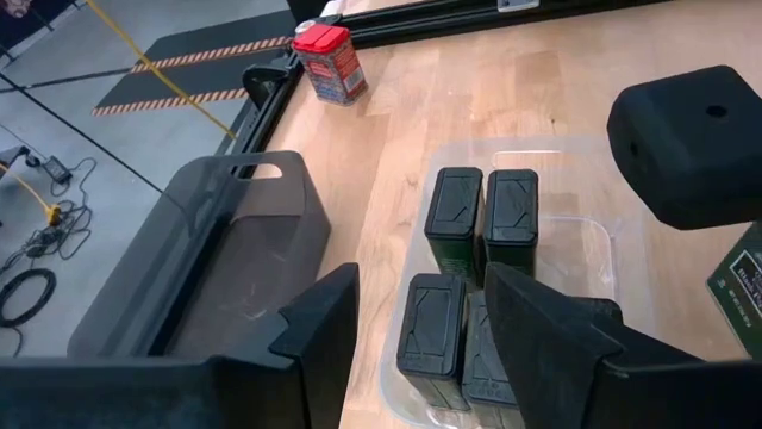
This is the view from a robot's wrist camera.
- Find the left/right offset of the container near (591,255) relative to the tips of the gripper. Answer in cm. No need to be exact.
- Right: 15 centimeters
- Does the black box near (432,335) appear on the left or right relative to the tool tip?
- Right
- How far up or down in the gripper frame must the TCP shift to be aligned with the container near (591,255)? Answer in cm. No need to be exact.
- Down: 7 centimeters
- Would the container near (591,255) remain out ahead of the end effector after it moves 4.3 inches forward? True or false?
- True
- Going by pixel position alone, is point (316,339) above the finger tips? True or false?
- False
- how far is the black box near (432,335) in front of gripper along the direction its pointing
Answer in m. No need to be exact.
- Approx. 0.07 meters
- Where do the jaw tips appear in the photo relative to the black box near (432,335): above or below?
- Above
